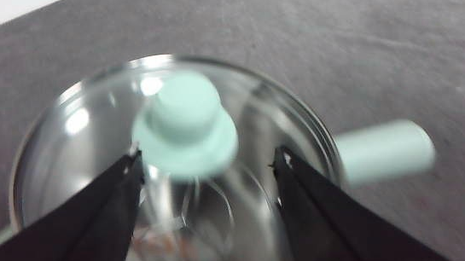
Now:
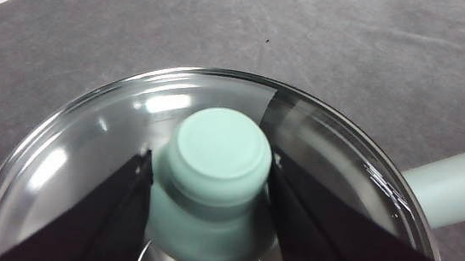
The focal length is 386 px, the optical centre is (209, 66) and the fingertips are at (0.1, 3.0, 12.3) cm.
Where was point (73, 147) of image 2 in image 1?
[91, 111]
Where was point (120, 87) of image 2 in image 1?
[124, 68]
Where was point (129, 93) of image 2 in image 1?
[131, 74]
